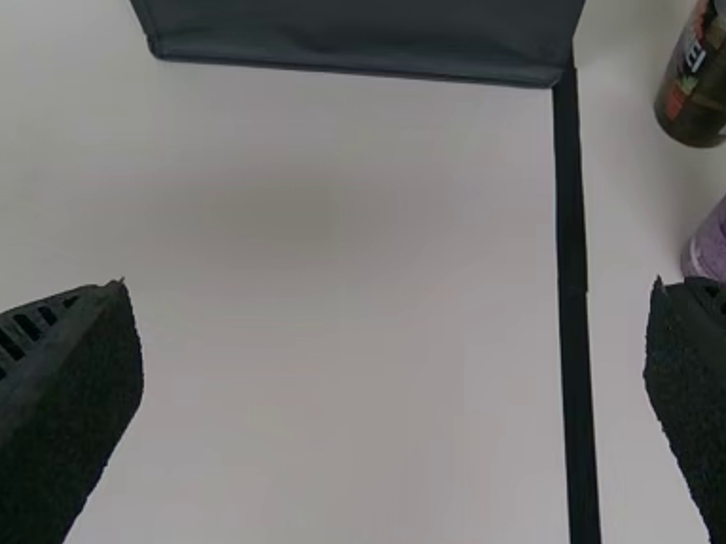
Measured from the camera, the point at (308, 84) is 20.9 in away.
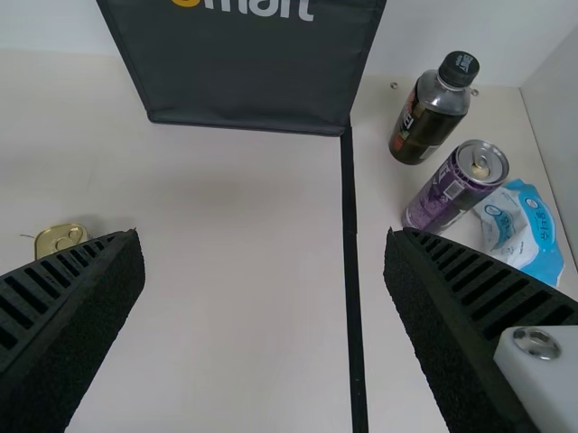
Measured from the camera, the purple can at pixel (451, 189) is 14.5 in away.
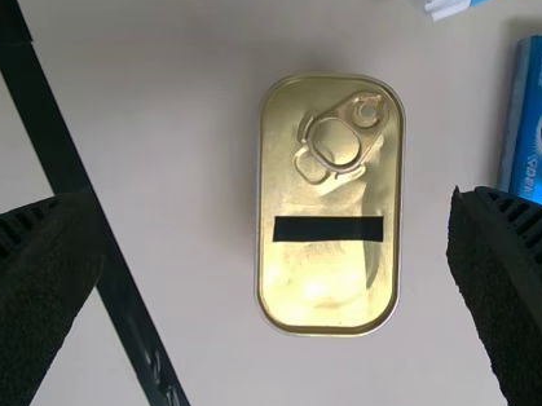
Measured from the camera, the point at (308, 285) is 7.3 in away.
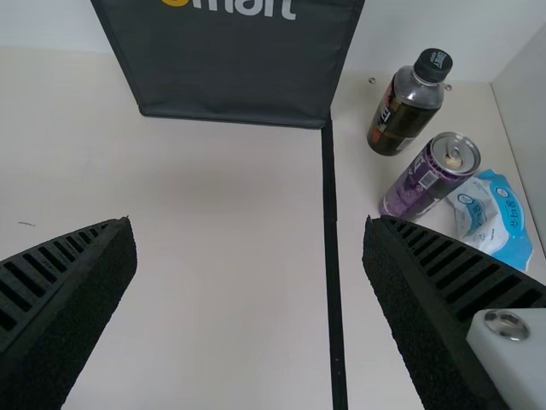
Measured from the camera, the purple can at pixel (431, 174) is 14.1 in away.
